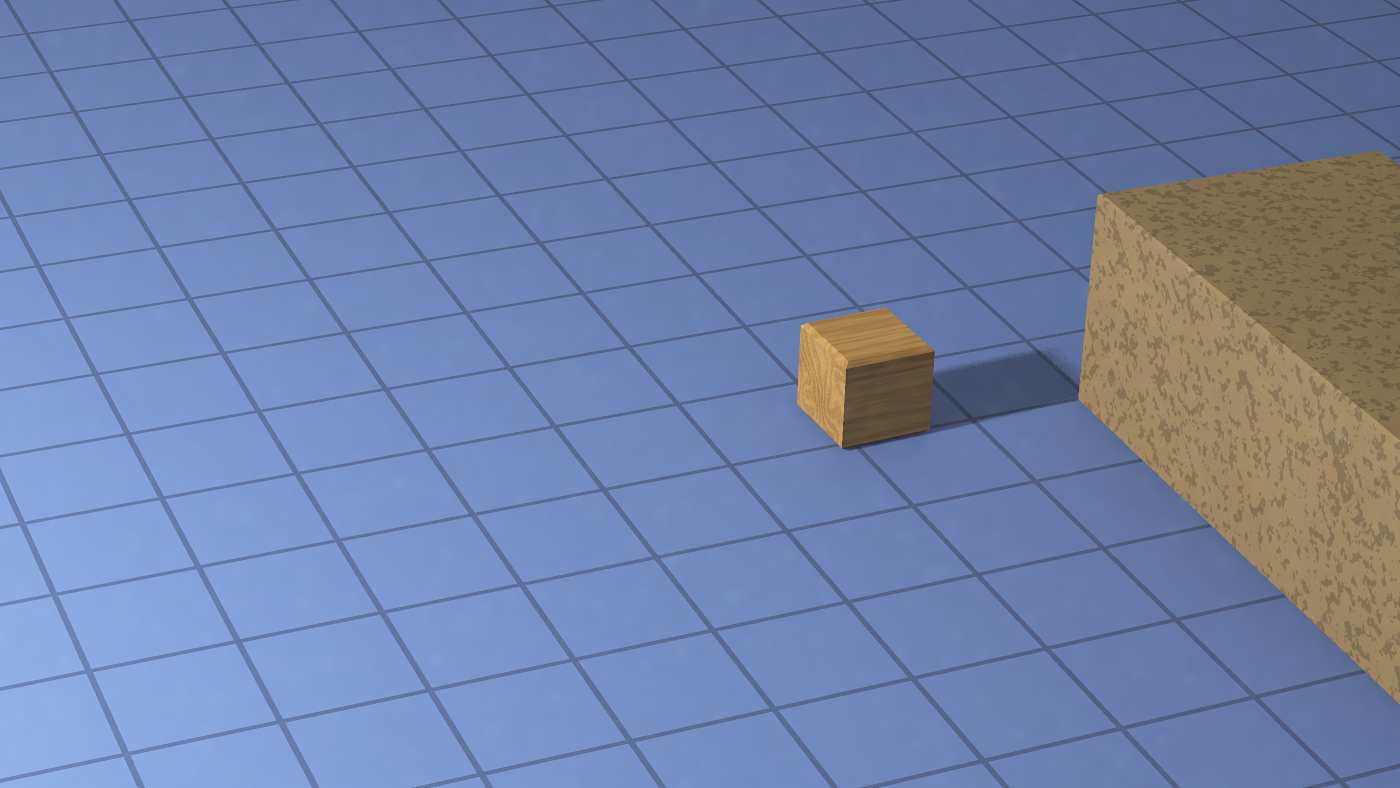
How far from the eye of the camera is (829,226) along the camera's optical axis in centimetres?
98.7

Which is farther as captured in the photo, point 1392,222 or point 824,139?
point 824,139

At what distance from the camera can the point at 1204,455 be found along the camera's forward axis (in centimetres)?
82.6

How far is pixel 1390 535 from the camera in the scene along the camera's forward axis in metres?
0.748

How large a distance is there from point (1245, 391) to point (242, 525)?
0.263m

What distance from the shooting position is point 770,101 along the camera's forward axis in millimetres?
1074

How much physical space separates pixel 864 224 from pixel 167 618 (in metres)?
0.302

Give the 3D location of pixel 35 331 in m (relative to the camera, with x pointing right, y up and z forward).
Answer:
(-0.194, 0.018, 0.911)

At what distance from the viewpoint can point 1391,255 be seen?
0.827 meters

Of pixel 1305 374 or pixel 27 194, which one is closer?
pixel 1305 374

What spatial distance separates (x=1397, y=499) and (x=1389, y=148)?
1.099 ft

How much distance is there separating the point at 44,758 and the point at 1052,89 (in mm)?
497

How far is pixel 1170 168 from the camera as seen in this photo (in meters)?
1.033

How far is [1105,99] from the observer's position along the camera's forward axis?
1.083 m

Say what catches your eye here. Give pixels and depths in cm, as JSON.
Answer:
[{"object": "cube", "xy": [865, 377], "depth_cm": 85.1}]

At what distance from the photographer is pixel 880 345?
857 millimetres

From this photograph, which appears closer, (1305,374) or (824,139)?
(1305,374)

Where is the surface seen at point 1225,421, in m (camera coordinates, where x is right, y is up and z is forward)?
(0.137, -0.007, 0.812)
